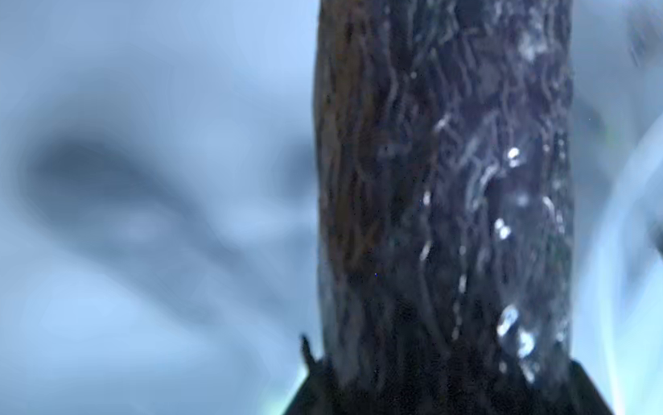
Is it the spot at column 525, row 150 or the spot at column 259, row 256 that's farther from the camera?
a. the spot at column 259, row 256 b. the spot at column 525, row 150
a. the spot at column 259, row 256

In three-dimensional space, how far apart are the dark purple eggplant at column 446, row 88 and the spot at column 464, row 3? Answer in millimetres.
11 millimeters

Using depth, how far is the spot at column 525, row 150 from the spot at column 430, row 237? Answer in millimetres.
17 millimeters

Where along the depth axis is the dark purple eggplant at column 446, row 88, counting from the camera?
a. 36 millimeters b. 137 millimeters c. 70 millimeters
c. 70 millimeters

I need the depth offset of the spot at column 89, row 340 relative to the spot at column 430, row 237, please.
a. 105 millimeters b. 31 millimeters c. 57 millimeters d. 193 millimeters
d. 193 millimeters

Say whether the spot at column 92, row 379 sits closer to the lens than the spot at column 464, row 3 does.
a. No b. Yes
a. No

